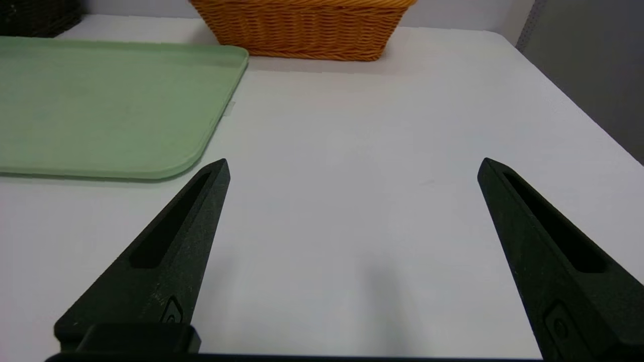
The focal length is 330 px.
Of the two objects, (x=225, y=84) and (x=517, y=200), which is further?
(x=225, y=84)

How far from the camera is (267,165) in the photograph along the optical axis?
10.88 inches

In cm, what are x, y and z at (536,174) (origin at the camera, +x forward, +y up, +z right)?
(28.0, 0.7, 18.3)

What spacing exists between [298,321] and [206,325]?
0.05m

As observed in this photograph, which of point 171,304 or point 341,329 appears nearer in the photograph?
point 171,304

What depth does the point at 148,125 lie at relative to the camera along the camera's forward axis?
1.022 ft

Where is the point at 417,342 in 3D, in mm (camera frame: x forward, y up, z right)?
(174, -86, 50)

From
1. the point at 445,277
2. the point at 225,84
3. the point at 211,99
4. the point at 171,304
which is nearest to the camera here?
the point at 171,304

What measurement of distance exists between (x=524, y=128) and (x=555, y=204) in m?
0.11

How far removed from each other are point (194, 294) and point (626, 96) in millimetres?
1028

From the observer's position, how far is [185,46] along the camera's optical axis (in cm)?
44.1

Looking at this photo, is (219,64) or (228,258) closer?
(228,258)

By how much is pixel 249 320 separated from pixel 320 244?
0.07 metres

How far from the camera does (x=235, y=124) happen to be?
321 mm

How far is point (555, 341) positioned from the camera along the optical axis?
75mm

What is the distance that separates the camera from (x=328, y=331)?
17.7cm

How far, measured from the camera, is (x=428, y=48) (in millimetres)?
490

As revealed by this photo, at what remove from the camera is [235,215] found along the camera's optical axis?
23.5cm

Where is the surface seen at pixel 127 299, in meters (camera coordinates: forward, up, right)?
(0.064, -0.023, -0.039)

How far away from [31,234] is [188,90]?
20.6 centimetres

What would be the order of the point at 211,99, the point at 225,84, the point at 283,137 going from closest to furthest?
1. the point at 283,137
2. the point at 211,99
3. the point at 225,84

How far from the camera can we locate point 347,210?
242 mm

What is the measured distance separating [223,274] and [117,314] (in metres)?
0.14
